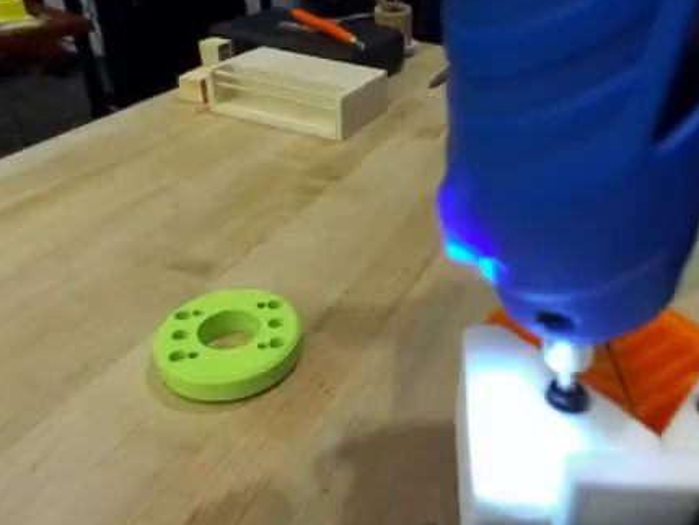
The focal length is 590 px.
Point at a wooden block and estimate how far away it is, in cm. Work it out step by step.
Location: (307, 95)
Edges: (209, 75), (384, 110)
Apparent size = √((384 − 209)² + (110 − 75)²) = 178 px
Real size ≈ 21.2 cm
Distance from the camera = focal length × real size ÷ apparent size = 590 × 21.2 ÷ 178 = 70.3 cm
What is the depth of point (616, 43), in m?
0.088
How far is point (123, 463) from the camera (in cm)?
31.5
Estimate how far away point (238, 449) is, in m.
0.327
